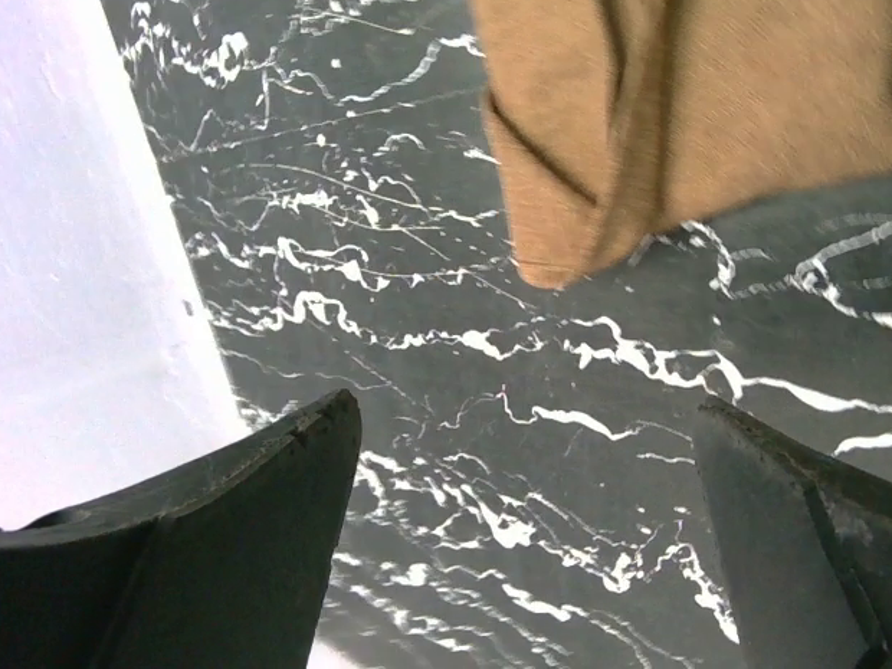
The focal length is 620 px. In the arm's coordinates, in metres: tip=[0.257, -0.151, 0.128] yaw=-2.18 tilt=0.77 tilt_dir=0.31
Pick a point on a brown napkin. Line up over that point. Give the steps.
Brown napkin: pixel (695, 94)
Going straight down, the gripper lands at: (719, 270)
Gap right in the image ~ -0.010 m
Gap up in the image ~ 0.063 m
Image right, in the arm's axes = (cos(yaw), sin(yaw)) = (cos(-2.18), sin(-2.18)) = (-0.572, -0.820)
Image up, in the arm's axes = (-sin(yaw), cos(yaw)) = (0.820, -0.572)
Move = gap right * image right + gap up * image up = -0.010 * (-0.572, -0.820) + 0.063 * (0.820, -0.572) = (0.057, -0.028) m
New position = tip + move = (0.257, -0.151) + (0.057, -0.028) = (0.314, -0.179) m
Distance to move = sqrt(0.057**2 + (-0.028)**2) = 0.064 m
Lined up before moving (within 0.02 m)? 0.064 >= 0.02, so no
